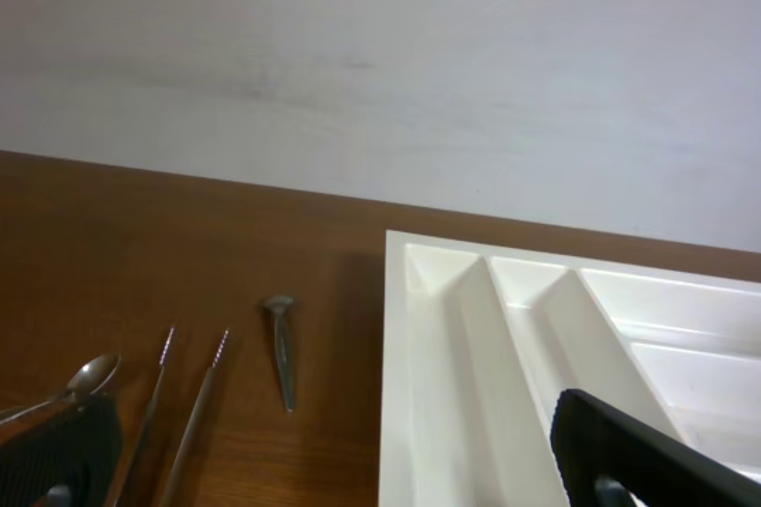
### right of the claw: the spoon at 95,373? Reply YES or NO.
NO

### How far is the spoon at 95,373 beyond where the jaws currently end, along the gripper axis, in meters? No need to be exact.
0.17

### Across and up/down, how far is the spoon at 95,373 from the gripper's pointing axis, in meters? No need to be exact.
0.17 to the left and 0.14 down

